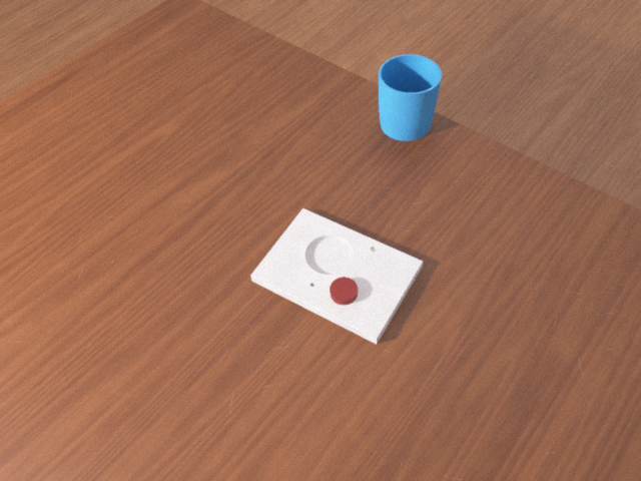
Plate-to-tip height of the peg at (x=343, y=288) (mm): 7 mm
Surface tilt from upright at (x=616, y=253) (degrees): 90°
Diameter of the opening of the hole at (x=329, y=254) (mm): 43 mm
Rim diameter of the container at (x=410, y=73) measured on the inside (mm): 58 mm
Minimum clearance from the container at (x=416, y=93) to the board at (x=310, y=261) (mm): 132 mm
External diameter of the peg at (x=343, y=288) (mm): 24 mm
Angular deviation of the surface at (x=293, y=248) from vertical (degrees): 90°
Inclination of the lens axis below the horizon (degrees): 54°
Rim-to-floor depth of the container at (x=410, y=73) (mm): 63 mm
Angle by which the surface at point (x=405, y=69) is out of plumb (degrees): 2°
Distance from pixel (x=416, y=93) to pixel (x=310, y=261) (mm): 192 mm
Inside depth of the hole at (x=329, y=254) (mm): 5 mm
